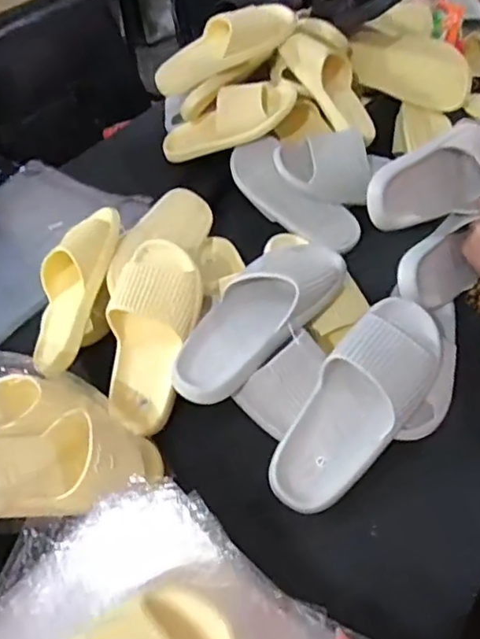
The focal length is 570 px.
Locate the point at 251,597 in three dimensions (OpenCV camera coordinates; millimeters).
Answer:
(10, 242, 489)

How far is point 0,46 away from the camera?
129.1 cm

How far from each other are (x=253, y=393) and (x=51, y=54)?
1081mm

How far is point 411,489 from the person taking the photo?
2.161 ft

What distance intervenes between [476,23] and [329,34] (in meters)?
0.80

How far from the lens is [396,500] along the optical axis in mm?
660

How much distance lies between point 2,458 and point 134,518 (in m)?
0.15

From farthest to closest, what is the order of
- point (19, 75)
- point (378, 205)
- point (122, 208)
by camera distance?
point (19, 75), point (122, 208), point (378, 205)

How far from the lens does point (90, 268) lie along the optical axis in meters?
0.75

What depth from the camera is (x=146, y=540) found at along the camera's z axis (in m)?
0.51

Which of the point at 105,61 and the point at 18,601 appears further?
the point at 105,61

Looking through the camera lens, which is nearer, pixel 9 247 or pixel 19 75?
pixel 9 247

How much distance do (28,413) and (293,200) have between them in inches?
21.44

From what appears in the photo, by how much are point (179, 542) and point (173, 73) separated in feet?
2.73

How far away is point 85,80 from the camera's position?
1.44m

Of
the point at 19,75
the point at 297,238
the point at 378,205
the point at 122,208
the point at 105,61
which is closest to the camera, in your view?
the point at 378,205

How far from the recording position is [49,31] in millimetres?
1338

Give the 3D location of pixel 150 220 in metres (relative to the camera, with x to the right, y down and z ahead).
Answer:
(-0.131, -0.144, 0.837)

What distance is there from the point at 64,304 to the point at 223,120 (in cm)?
43.2

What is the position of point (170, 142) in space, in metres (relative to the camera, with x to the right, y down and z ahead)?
(-0.126, -0.319, 1.039)

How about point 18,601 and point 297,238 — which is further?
point 297,238

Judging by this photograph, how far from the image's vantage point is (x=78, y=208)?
1024 mm

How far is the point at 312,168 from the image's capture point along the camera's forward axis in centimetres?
92.9
